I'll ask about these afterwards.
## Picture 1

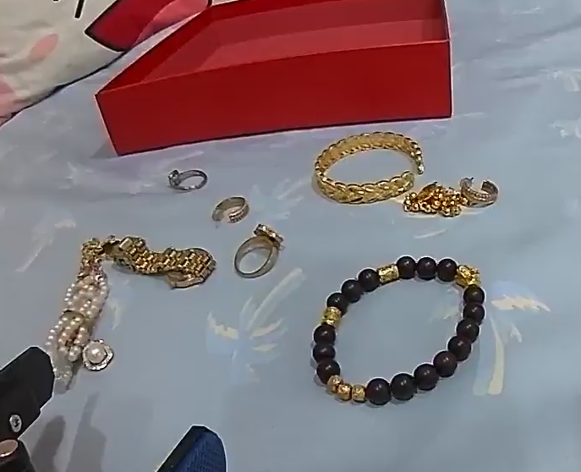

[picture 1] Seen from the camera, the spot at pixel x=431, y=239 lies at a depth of 21.8 cm.
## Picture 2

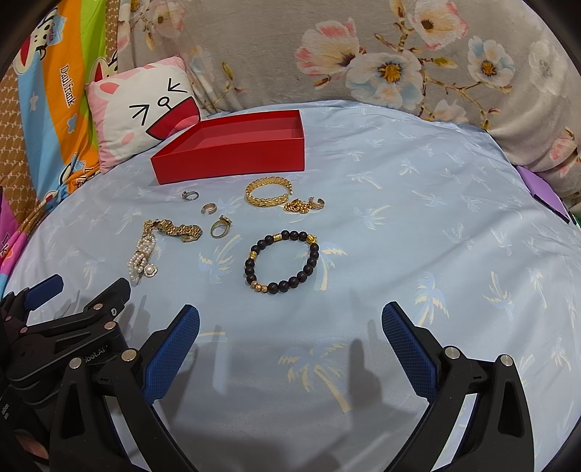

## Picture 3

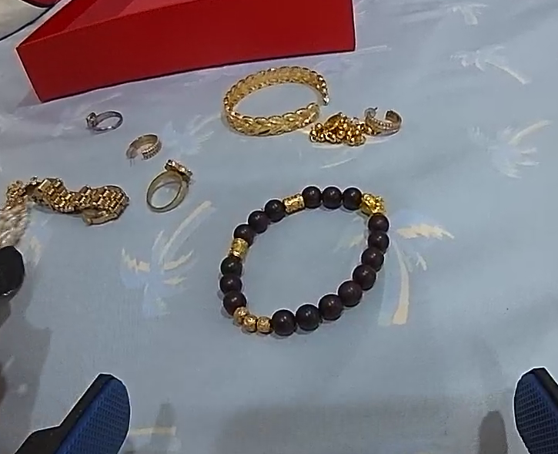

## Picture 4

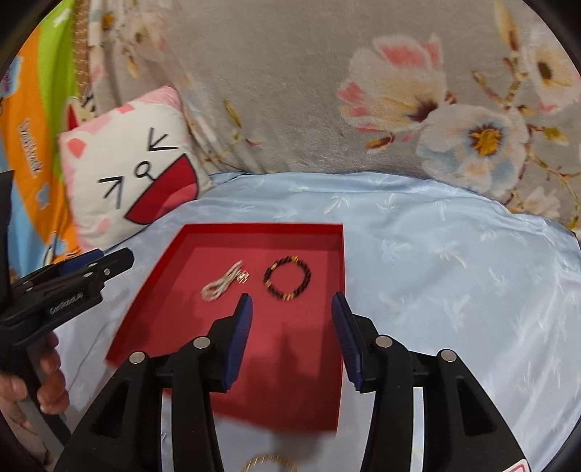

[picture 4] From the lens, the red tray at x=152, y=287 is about 25.4 cm away.
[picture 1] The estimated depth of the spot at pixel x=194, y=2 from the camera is 65.8 cm.
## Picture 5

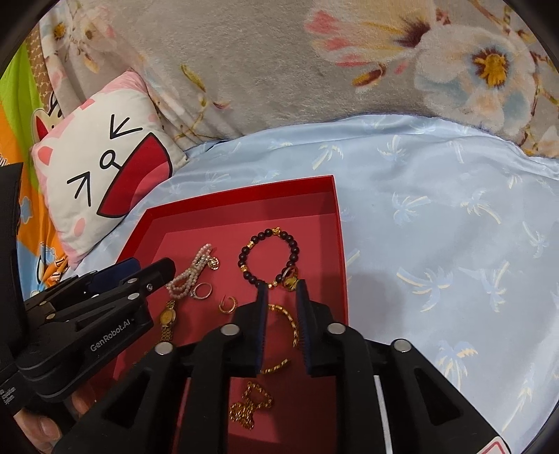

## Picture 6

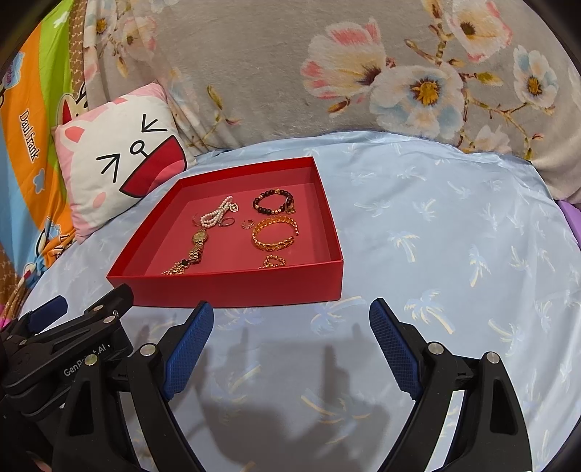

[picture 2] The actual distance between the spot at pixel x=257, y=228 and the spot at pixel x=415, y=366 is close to 18.4 cm.
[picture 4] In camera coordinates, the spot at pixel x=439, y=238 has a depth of 28.2 cm.
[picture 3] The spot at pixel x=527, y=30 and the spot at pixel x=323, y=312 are 26.6 cm apart.
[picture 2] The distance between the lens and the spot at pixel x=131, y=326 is 14.2 cm.
